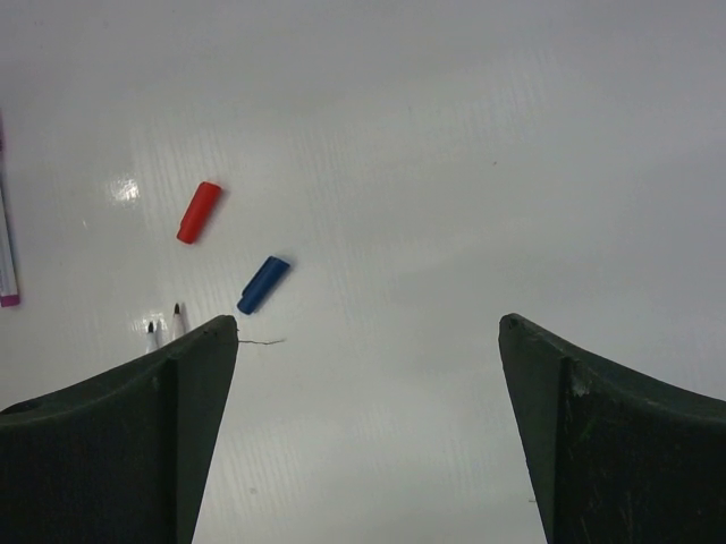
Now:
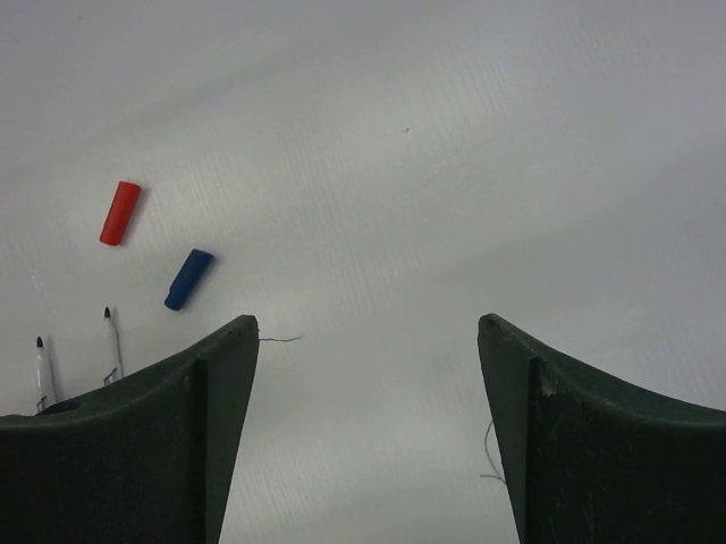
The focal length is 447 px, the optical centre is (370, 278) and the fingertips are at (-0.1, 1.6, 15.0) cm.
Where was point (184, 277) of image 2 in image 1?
[258, 283]
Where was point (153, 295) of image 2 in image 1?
[224, 295]
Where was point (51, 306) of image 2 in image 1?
[122, 297]
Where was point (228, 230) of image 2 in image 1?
[301, 239]
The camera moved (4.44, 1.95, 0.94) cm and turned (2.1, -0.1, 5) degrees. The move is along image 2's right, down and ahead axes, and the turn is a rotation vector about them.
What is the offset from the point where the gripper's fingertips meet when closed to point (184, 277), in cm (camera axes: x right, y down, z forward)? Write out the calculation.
Same point in image 1: (258, 283)
Lens distortion: small
With the camera's turn undone = (258, 283) rotated by (-2.1, 0.1, -5) degrees = (260, 309)
Disparity in x = 260 - 184 = 76 px
Pixels from centre = 260 - 370 = -110 px
Depth = (focal length * move right - pixels from centre * move ahead) / disparity = (447 * 4.44 - (-110) * 0.94) / 76 = (1984.68 - (-103.4)) / 76 = 2088.08 / 76 = 27.5 cm
Right of the camera = (x - centre x) * depth / focal length = (184 - 370) * 27.5 / 447 = -11.4 cm
Down from the camera = (y - centre y) * depth / focal length = (277 - 278) * 27.5 / 447 = -0.1 cm
From the fingertips = (right, down, depth) - fingertips = (-11.4, -0.1, 27.5) - (-0.1, 1.6, 15.0) = (-11.3, -1.7, 12.5) cm
Between the fingers? no
